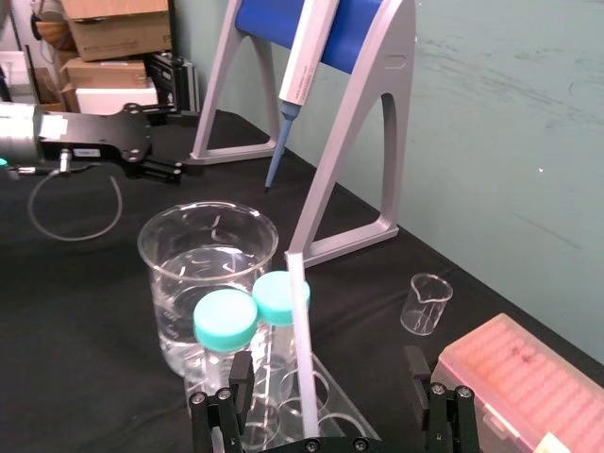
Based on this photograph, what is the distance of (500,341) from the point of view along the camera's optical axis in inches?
11.91

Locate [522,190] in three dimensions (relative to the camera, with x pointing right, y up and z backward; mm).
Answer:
(371, 73, -632)

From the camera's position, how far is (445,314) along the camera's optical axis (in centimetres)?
39.2

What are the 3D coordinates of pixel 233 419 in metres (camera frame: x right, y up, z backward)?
(-0.028, -0.072, -0.142)

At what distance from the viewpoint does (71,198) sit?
48.4cm

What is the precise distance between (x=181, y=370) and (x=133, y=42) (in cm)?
168.9

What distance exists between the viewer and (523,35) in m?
0.567

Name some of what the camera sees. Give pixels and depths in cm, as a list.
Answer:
- rod (300,341): 16.1 cm

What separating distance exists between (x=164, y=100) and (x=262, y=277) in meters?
1.704

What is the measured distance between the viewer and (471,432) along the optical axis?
13.7 cm

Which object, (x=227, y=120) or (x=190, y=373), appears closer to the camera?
(x=190, y=373)

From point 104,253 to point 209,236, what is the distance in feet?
0.589

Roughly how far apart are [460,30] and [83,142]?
0.623 metres

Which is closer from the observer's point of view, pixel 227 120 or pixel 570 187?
pixel 570 187

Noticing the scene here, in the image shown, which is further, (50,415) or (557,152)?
(557,152)

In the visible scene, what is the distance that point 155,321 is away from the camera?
34.2 centimetres

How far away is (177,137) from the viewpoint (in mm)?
685

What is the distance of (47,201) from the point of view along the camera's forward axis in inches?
18.62
